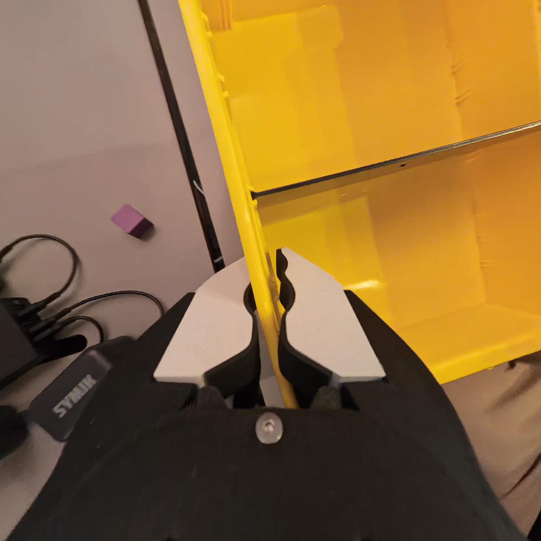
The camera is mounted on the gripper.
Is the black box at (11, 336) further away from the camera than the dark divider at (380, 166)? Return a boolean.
true
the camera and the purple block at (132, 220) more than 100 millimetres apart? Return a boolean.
true
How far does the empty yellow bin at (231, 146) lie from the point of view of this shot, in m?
0.091 metres
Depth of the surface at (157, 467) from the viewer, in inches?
1.7 inches
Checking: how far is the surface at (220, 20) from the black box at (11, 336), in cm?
32.5 centimetres
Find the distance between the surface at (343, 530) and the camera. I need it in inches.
1.4 inches
